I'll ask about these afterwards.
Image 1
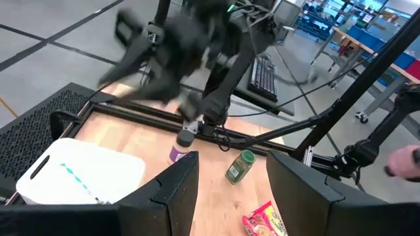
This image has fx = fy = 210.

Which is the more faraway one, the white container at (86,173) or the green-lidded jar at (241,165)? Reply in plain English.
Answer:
It would be the green-lidded jar.
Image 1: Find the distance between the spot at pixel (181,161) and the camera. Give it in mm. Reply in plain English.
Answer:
The depth is 92 mm.
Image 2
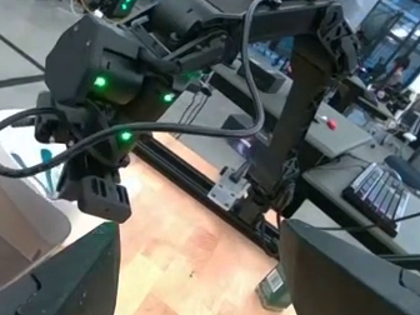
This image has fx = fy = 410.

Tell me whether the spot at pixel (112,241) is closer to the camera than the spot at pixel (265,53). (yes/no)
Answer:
yes
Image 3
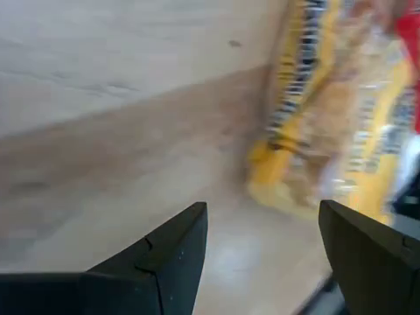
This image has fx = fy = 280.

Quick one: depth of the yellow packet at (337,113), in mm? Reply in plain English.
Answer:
Depth: 133 mm.
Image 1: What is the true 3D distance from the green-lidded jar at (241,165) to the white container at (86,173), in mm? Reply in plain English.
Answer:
approx 379 mm
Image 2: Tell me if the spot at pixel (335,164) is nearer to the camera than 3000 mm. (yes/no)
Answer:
yes
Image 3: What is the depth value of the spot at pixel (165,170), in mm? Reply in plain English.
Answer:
Depth: 119 mm.
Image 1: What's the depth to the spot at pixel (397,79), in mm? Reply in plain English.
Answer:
Around 3338 mm.
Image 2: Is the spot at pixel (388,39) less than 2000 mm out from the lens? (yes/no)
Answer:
no
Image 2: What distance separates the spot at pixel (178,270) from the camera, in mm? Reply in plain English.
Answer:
I'd say 591 mm.
